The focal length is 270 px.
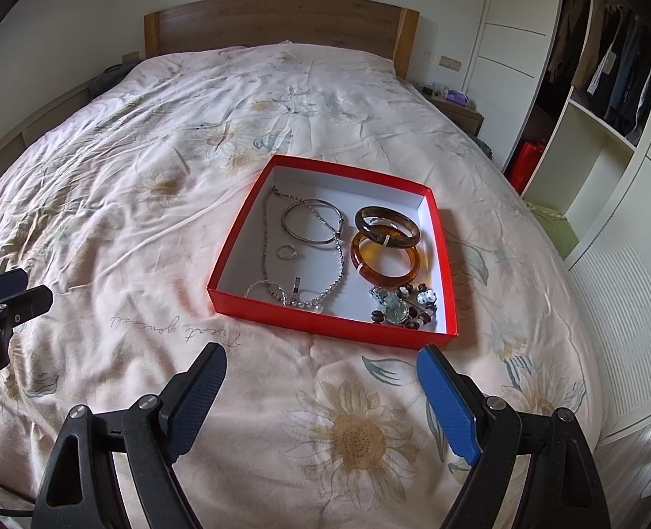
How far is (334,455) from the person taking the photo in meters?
0.14

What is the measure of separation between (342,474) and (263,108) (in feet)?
2.17

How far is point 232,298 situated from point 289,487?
13.9 centimetres

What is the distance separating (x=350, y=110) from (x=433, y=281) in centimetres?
51.3

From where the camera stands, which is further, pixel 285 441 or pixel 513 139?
pixel 513 139

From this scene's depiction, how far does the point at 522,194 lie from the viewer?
47.78 inches

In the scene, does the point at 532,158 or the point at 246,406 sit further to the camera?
the point at 532,158

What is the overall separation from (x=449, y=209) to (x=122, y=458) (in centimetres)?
44.2

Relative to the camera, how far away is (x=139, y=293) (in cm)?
22.4

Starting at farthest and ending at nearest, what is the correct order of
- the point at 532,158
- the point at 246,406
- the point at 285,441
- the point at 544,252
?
the point at 532,158 > the point at 544,252 > the point at 246,406 > the point at 285,441

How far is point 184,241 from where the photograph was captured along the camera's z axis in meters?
0.28

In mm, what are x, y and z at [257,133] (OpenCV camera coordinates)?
(-121, -234, 438)

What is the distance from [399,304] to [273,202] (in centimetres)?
18.8

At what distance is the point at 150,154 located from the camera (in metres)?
0.37

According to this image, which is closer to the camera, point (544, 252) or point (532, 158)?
point (544, 252)

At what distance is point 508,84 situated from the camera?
108.0 cm

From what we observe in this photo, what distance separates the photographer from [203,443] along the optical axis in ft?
0.44

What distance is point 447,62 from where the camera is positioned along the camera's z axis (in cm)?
144.5

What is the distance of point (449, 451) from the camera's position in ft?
0.53

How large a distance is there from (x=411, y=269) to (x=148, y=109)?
0.81 meters

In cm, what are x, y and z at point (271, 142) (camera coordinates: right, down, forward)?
(-8.8, -20.1, 41.2)

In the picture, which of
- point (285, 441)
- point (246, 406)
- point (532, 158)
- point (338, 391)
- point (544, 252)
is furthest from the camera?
point (532, 158)

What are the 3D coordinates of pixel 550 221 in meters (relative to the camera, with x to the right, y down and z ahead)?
(1.288, -0.258, 1.157)
